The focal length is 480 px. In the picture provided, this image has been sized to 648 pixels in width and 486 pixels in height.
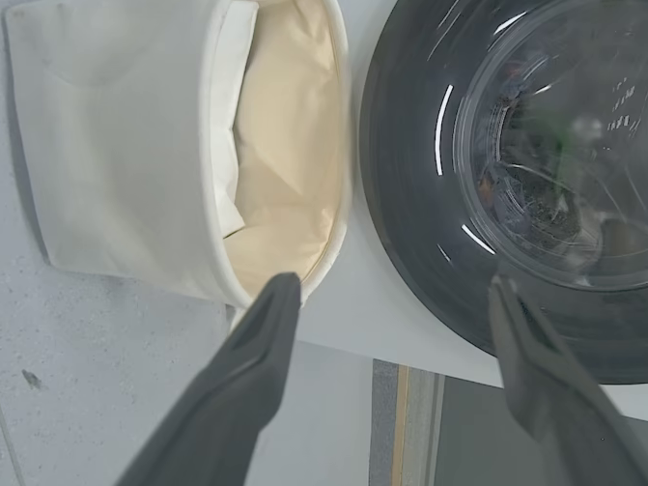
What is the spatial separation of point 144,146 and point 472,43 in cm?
32.0

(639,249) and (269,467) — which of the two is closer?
(639,249)

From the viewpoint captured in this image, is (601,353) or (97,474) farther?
(97,474)

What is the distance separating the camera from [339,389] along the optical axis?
4.175 ft

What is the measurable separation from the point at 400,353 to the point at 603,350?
0.249 metres

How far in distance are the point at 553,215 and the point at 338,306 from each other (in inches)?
11.89

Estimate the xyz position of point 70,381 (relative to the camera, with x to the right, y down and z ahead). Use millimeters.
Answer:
(-266, 148, 553)

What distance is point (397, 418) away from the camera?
149.9 centimetres

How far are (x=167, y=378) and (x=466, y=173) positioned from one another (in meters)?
0.483

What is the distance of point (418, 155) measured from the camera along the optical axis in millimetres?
498

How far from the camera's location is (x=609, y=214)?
459 millimetres

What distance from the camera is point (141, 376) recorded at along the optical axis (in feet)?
2.117

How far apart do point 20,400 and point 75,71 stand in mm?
329

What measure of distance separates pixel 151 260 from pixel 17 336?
183 millimetres

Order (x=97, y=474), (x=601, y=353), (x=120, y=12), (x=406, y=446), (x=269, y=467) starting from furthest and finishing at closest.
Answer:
(x=406, y=446), (x=269, y=467), (x=97, y=474), (x=601, y=353), (x=120, y=12)

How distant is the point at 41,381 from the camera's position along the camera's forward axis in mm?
522

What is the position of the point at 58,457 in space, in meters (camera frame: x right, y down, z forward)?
(-0.280, 0.229, 0.554)

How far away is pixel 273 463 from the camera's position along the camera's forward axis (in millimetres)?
1004

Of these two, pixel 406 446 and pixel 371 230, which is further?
pixel 406 446

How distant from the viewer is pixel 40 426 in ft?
1.731

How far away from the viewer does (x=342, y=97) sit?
0.528m

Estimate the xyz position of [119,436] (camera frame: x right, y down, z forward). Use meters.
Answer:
(-0.247, 0.237, 0.626)

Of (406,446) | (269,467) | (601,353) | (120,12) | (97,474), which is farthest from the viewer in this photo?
(406,446)
